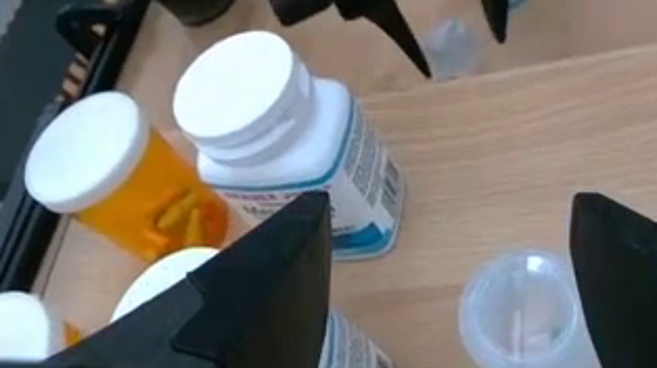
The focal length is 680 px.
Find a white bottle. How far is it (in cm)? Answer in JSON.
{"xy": [270, 120], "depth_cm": 19.0}
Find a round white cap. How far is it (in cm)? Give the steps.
Location: (84, 153)
Opposite edges: (31, 196), (141, 109)
Size in the image = √((141 - 31)² + (196 - 109)²) = 140 px
Actual size ≈ 4.5 cm
Depth = focal length × actual size / size in the image = 680 × 4.5 / 140 = 21.9 cm
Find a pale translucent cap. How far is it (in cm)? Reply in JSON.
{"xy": [7, 329], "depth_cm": 19.5}
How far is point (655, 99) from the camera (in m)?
0.243
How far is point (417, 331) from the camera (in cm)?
22.4
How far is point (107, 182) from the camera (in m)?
0.221
